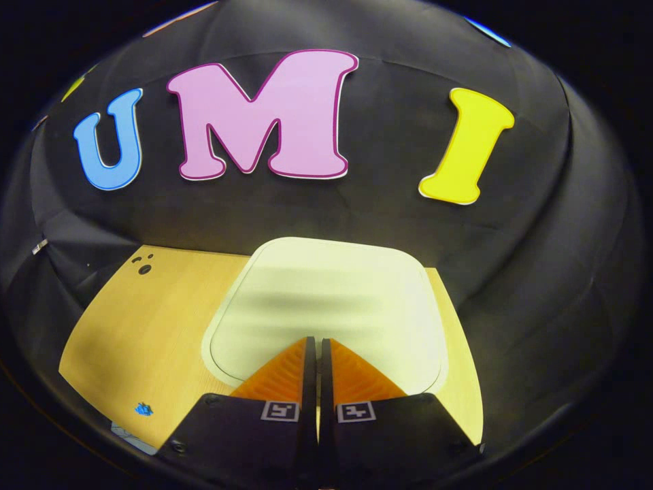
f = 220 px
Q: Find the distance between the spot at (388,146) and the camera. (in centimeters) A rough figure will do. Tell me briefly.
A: The camera sees the spot at (388,146) at a depth of 35 centimeters.
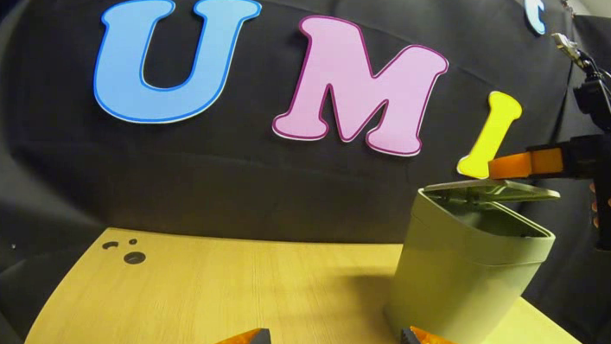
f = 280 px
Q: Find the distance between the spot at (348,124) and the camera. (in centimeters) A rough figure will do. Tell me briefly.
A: The camera sees the spot at (348,124) at a depth of 59 centimeters.
